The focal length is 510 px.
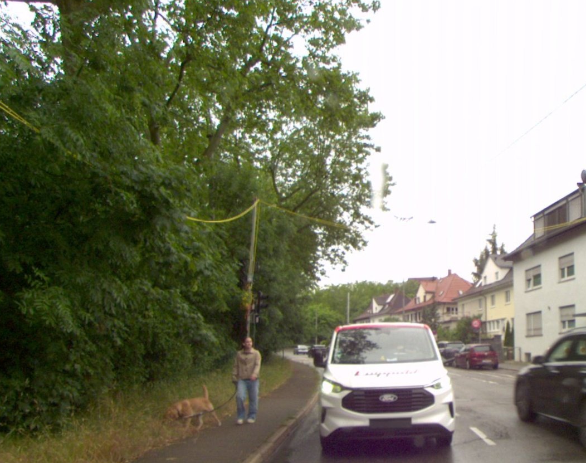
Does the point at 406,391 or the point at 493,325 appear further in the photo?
the point at 493,325

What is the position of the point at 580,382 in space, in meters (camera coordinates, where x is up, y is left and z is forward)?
(-2.00, -3.98, 6.17)

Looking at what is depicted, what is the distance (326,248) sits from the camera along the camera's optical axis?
105 ft

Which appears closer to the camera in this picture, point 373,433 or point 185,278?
point 373,433

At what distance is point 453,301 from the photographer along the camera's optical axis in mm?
67741

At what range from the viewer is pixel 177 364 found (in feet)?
38.2

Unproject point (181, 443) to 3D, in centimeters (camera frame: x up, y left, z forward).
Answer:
(-329, 172, 798)

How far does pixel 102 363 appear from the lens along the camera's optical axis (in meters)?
9.62

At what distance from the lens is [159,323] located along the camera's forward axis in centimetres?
1182

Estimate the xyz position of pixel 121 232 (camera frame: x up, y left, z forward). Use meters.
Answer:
(-0.07, 1.93, 6.73)

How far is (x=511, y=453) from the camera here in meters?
6.58

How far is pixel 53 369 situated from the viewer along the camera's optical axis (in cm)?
720

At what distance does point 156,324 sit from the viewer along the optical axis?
464 inches

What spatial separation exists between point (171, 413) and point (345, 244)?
17.9 m

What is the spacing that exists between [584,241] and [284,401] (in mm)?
19911

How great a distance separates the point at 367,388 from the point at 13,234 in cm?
462

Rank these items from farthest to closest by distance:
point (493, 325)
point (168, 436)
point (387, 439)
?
point (493, 325), point (168, 436), point (387, 439)

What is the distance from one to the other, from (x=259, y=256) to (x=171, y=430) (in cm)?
955

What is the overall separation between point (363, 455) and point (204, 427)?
11.4ft

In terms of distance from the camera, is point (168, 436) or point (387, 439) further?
point (168, 436)

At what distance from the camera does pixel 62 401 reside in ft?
26.0

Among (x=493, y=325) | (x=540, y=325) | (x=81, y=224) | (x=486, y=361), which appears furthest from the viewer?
(x=493, y=325)

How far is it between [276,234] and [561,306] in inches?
700
